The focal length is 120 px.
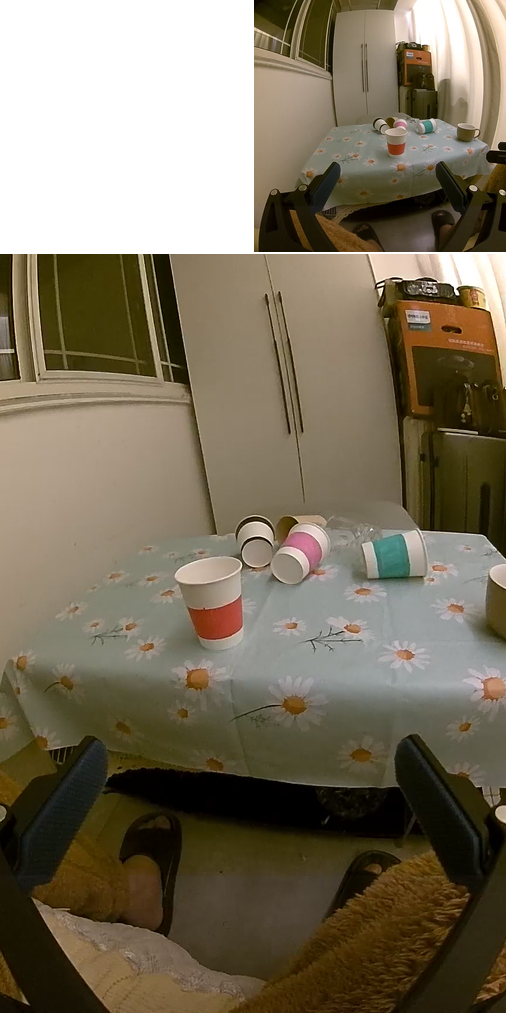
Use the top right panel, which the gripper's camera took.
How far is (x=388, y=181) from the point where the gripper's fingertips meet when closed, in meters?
0.26

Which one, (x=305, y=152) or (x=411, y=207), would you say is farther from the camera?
(x=305, y=152)

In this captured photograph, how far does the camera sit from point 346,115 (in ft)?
6.06

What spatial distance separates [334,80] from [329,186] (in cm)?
186.9

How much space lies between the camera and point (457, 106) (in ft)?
3.55

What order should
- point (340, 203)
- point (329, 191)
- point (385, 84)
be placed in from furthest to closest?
1. point (385, 84)
2. point (340, 203)
3. point (329, 191)

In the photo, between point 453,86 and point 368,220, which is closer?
point 368,220

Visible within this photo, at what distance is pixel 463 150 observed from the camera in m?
0.39

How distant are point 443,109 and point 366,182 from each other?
1.28 metres

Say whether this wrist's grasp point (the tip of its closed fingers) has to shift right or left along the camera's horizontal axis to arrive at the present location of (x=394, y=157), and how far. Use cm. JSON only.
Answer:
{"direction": "right", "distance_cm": 4.1}

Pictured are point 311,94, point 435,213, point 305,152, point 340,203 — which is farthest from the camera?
point 311,94

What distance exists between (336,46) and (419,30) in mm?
1420

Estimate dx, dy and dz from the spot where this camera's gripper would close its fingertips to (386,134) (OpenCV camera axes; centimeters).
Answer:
(1.2, -1.1, 25.6)

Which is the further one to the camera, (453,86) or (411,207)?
(453,86)

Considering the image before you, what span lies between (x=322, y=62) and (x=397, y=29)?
4.615 ft

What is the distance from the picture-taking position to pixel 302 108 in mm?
857

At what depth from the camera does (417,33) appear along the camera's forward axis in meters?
1.56

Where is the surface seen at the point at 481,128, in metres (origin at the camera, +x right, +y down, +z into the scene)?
(0.856, 0.012, 0.743)

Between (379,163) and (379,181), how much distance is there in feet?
0.20

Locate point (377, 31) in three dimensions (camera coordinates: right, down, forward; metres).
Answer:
(-0.076, -1.523, 1.490)

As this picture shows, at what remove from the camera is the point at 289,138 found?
0.64 m

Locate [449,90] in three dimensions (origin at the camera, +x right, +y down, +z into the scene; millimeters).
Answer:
(770, -405, 1137)

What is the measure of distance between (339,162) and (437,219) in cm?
56.0

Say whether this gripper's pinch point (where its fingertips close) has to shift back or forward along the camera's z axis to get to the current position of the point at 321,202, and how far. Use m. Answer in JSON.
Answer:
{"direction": "back", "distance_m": 0.062}

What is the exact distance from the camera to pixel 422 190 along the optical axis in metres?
0.38

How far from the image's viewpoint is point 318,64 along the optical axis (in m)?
1.21

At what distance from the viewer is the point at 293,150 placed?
0.67 meters
